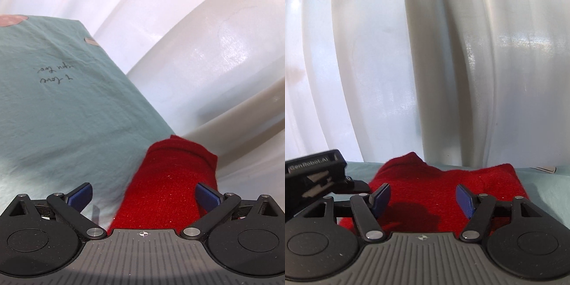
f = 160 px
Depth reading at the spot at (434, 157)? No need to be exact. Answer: 0.46 m.
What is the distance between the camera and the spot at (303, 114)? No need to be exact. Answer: 0.54 m.
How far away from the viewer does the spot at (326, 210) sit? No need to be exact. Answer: 0.07 m.
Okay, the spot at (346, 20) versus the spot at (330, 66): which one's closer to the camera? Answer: The spot at (346, 20).
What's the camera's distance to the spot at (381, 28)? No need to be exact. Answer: 0.34 m.
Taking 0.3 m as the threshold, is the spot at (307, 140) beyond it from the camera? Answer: Yes.
